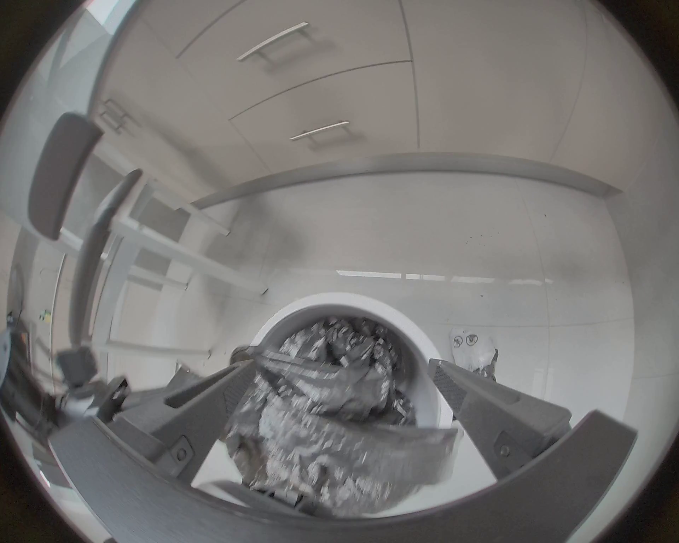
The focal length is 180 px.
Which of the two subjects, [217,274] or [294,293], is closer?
[217,274]

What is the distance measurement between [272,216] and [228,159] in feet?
0.833

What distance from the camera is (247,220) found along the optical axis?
68.9 centimetres

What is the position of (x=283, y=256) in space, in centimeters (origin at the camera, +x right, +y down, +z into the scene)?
(-17.4, -4.4, 55.5)

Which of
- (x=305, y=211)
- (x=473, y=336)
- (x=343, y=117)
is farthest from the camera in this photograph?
(x=305, y=211)

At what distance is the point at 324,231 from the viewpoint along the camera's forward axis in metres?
0.539

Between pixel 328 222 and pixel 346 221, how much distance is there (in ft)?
0.192

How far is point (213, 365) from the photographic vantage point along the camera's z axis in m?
0.503

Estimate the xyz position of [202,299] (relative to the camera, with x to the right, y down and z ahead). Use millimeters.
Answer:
(-547, 113, 624)

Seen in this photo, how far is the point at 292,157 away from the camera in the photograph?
479 millimetres

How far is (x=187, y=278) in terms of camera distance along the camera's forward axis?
0.712 meters

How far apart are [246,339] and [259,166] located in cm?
55.1

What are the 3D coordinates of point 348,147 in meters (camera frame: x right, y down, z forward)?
(0.025, -0.324, 0.428)

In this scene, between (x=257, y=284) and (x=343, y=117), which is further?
(x=257, y=284)

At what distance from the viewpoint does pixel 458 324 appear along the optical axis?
346 millimetres

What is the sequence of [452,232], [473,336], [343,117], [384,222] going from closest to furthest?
1. [473,336]
2. [343,117]
3. [452,232]
4. [384,222]

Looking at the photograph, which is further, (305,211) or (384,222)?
(305,211)

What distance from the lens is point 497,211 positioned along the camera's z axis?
39.1 cm

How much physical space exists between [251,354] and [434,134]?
1.799 ft

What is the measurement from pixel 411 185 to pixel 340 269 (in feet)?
1.094

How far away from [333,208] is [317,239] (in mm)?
116

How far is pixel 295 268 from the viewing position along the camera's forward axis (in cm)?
52.5

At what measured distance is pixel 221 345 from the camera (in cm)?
51.8
